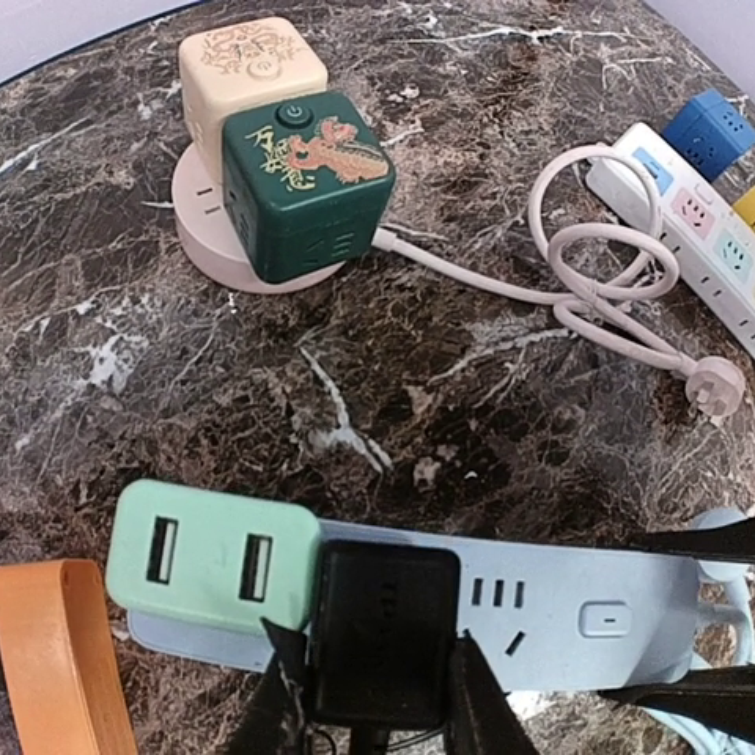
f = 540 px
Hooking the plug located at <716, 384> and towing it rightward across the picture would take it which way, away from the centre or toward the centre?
Away from the centre
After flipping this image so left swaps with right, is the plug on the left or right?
Left
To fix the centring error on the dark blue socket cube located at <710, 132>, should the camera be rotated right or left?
Right
